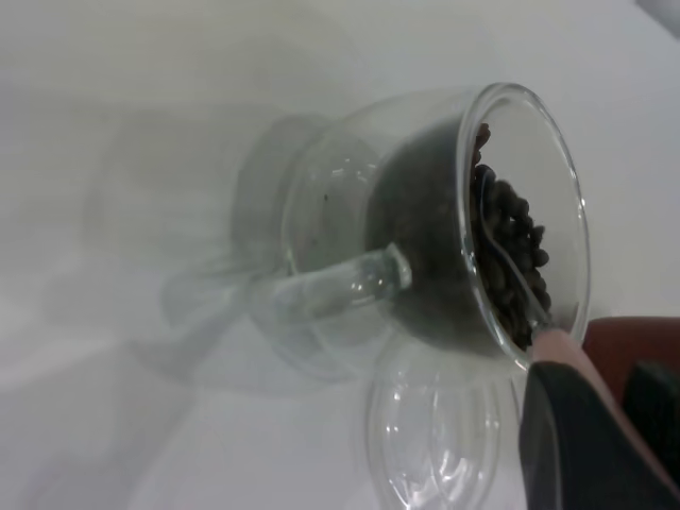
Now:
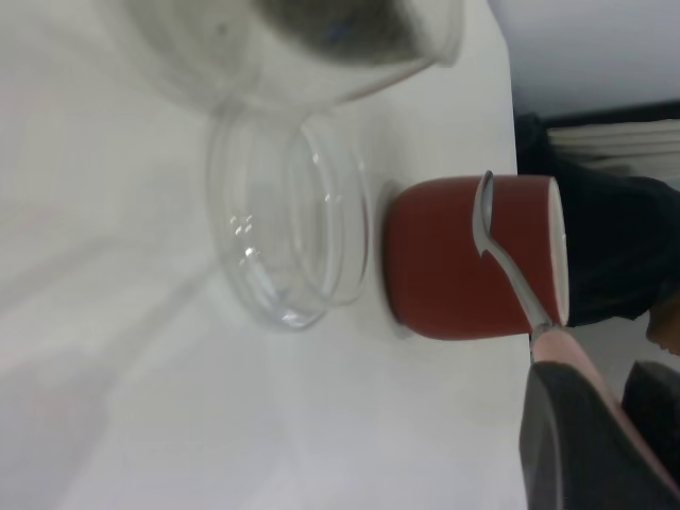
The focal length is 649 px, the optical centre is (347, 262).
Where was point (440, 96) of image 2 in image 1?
[612, 188]
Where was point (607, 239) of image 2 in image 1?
out of view
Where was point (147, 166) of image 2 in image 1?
[311, 450]
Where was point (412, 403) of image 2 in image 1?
out of view
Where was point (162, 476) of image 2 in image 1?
out of view
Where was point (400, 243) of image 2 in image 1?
hidden
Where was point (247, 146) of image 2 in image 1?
[398, 379]
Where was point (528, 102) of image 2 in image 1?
out of view
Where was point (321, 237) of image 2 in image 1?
[478, 422]
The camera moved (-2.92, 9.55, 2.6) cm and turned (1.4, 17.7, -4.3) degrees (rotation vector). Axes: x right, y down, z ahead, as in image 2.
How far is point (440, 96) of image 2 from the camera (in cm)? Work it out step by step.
In image 1: (612, 188)
Lens distortion: small
Corrected for the turn = (612, 188) rotated by (-1.4, -17.7, 4.3) degrees = (402, 220)
Shift in y = 220 - 96 = 124 px
Pixels from centre = 220 - 262 = -42 px
Depth = (focal length × move down - pixels from centre × move ahead) / shift = (649 × 9.55 - (-42) × 2.6) / 124 = (6197.95 - (-109.2)) / 124 = 6307.15 / 124 = 50.9 cm
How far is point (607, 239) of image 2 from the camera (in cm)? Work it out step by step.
In image 1: out of view, so can't triangulate
Estimated depth ≈ 120.8 cm
